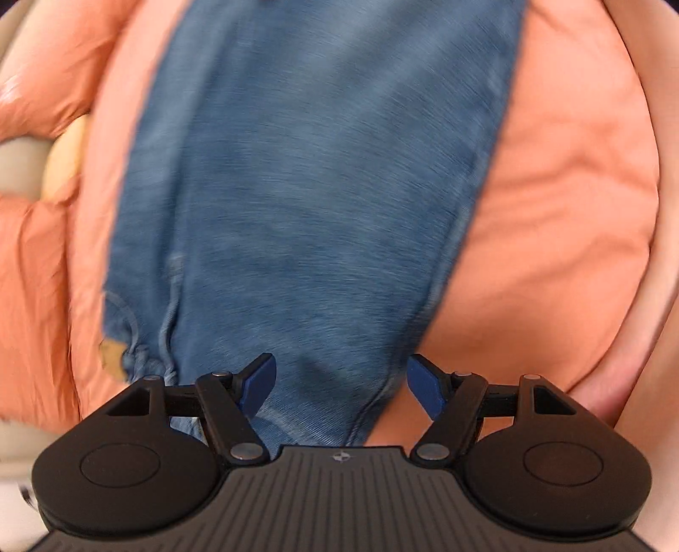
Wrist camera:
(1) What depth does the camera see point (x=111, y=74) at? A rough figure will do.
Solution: 17in
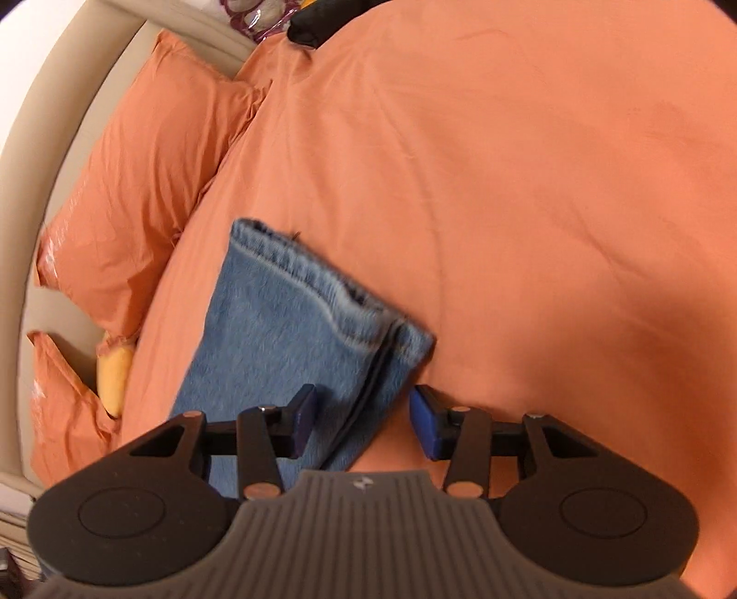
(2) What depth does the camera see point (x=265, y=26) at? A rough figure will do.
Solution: 27in
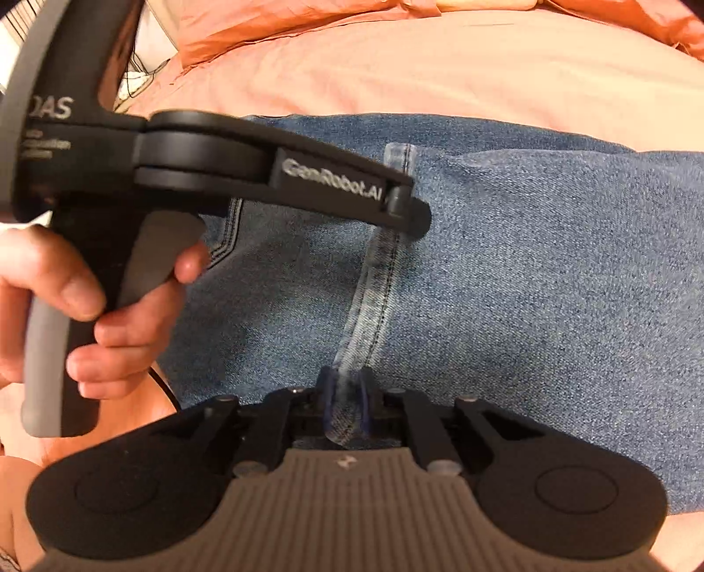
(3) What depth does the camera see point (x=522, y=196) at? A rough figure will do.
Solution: 5in
